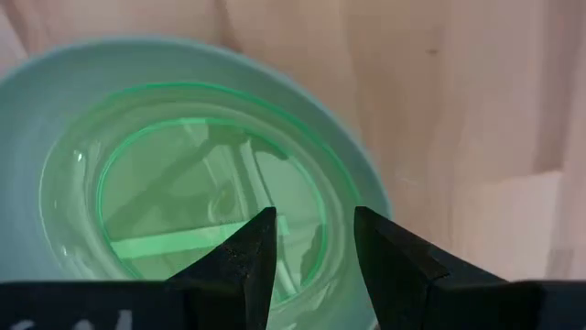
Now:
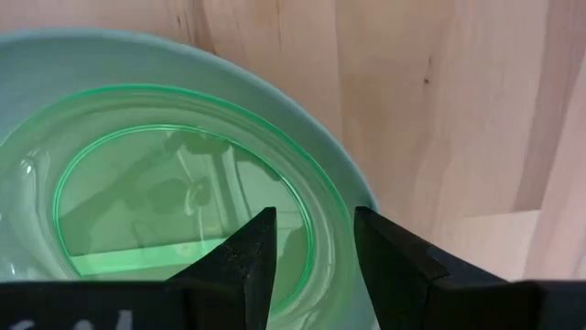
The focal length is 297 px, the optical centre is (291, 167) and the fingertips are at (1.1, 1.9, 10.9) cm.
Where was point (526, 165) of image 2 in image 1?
[541, 126]
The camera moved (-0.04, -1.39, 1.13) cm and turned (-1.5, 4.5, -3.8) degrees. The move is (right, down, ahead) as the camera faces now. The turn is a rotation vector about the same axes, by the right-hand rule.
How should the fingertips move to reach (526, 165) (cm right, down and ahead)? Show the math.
Same point in image 1: (541, 126)
Lens distortion: small
Without the rotation = (541, 126) rotated by (1.5, -4.5, 3.8) degrees = (506, 136)
Disparity in y = 136 - 165 = -29 px
Pixels from centre = 136 - 167 = -31 px
Depth = (focal length * move down - pixels from centre * move ahead) / disparity = (297 * (-1.39) - (-31) * 1.13) / (-29) = (-412.83 - (-35.03)) / (-29) = -377.8 / (-29) = 13.0 cm
Right of the camera = (x - centre x) * depth / focal length = (526 - 291) * 13.0 / 297 = 10.3 cm
Down from the camera = (y - centre y) * depth / focal length = (165 - 167) * 13.0 / 297 = -0.1 cm
Offset = (right, down, depth) - fingertips = (10.3, -0.1, 13.0) - (1.1, 1.9, 10.9) = (9.2, -2.0, 2.1) cm
Between the fingers? no
